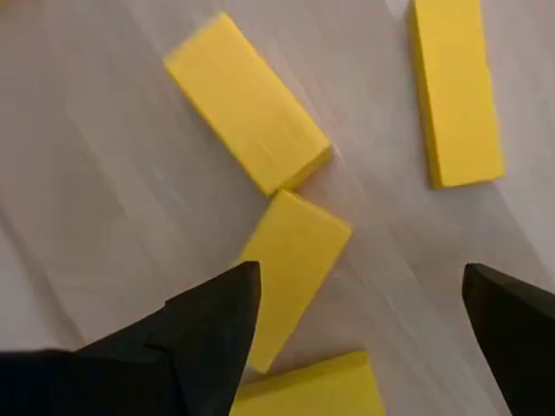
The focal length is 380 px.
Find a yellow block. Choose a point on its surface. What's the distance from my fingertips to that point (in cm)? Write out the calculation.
Where the fingertips would meet: at (367, 273), depth ~ 10.9 cm
Yellow block: at (268, 132), depth ~ 13.1 cm
Forward = object depth - fingertip depth = 13.1 - 10.9 = 2.2 cm
Right of the fingertips ~ -3.2 cm
Down from the fingertips ~ -4.6 cm
Distance = sqrt(forward**2 + right**2 + down**2) = sqrt(2.2**2 + (-3.2)**2 + (-4.6)**2) = 6.0 cm
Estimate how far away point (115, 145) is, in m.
0.163
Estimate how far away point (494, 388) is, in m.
0.159
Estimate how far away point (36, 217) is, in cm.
16.5
